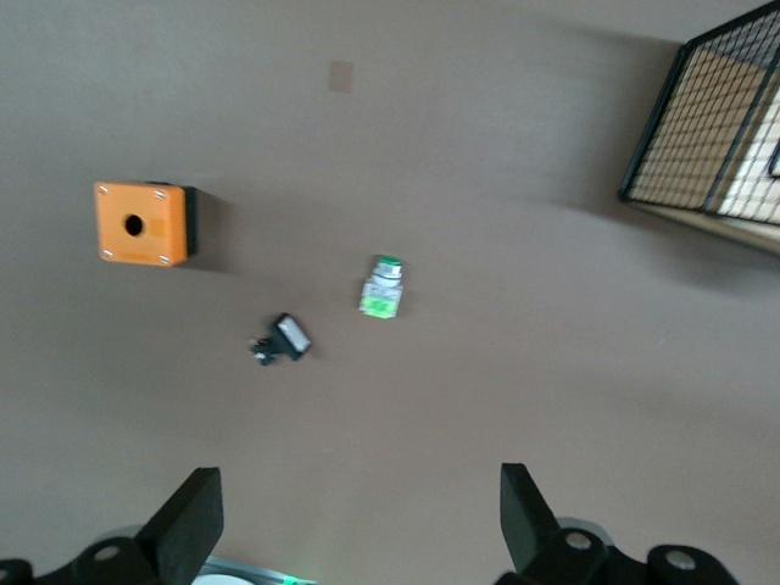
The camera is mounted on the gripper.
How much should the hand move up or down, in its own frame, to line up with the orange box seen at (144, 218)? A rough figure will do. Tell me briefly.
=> It's 0.11 m up.
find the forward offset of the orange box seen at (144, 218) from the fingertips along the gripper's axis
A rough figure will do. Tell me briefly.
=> Roughly 0.31 m.
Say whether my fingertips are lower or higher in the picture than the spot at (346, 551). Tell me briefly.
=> The fingertips are higher in the picture.
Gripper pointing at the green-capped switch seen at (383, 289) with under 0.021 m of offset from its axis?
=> No
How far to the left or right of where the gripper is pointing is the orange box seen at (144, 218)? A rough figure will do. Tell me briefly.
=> From here, 0.23 m to the left.
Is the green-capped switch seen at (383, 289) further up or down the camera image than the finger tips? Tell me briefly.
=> The green-capped switch seen at (383, 289) is further up in the camera image.
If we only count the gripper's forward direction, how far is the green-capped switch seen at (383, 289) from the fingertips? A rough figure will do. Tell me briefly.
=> 0.35 m forward.
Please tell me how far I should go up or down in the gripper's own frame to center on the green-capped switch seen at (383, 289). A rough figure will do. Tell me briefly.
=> It's 0.04 m up.
